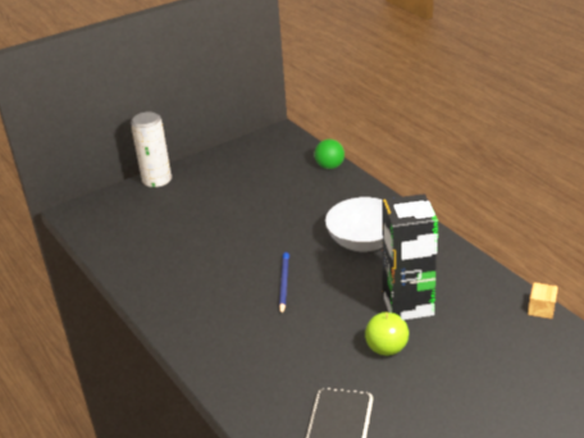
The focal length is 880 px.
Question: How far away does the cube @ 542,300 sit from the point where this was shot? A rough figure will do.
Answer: It's about 128 centimetres away.

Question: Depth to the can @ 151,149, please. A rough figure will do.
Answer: 160 centimetres, roughly.

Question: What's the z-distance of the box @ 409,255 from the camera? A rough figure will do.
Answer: The box @ 409,255 sits about 124 centimetres away.

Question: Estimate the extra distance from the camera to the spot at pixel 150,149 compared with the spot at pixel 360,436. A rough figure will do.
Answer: Looks like 48 centimetres.

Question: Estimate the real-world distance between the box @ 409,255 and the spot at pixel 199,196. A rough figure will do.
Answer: Around 52 centimetres, point to point.

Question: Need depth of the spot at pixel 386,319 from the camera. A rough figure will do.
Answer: About 123 centimetres from the camera.

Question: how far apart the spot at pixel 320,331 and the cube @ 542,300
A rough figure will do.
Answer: Close to 33 centimetres.

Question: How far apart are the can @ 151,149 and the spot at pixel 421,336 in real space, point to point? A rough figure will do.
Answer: Straight line: 62 centimetres.

